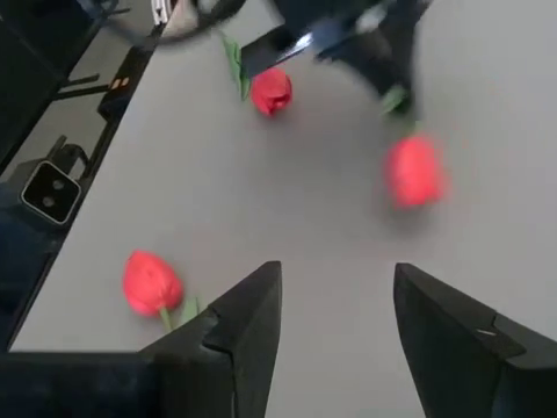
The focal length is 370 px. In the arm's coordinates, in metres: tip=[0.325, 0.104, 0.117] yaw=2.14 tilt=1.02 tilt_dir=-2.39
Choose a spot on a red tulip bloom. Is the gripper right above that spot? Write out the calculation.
Red tulip bloom: at (416, 179)
Where the gripper would land: (390, 371)
Gap right in the picture ~ 0.032 m
Gap up in the picture ~ 0.087 m
Picture right, in the arm's axes = (cos(yaw), sin(yaw)) = (cos(2.14), sin(2.14)) = (-0.539, 0.842)
Picture up, in the arm's axes = (-sin(yaw), cos(yaw)) = (-0.842, -0.539)
Move = gap right * picture right + gap up * picture up = 0.032 * (-0.539, 0.842) + 0.087 * (-0.842, -0.539) = (-0.091, -0.020) m
New position = tip + move = (0.325, 0.104) + (-0.091, -0.020) = (0.234, 0.084) m
Length of the move = sqrt((-0.091)**2 + (-0.020)**2) = 0.093 m
Lined up (within 0.02 m)? 0.093 >= 0.02, so no
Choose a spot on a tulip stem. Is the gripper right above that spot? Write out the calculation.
Tulip stem: at (163, 309)
Where the gripper would land: (390, 371)
Gap right in the picture ~ -0.136 m
Gap up in the picture ~ 0.040 m
Picture right, in the arm's axes = (cos(yaw), sin(yaw)) = (cos(2.14), sin(2.14)) = (-0.539, 0.842)
Picture up, in the arm's axes = (-sin(yaw), cos(yaw)) = (-0.842, -0.539)
Move = gap right * picture right + gap up * picture up = -0.136 * (-0.539, 0.842) + 0.040 * (-0.842, -0.539) = (0.040, -0.136) m
New position = tip + move = (0.325, 0.104) + (0.040, -0.136) = (0.365, -0.032) m
Length of the move = sqrt(0.040**2 + (-0.136)**2) = 0.142 m
Lined up (within 0.02 m)? 0.142 >= 0.02, so no
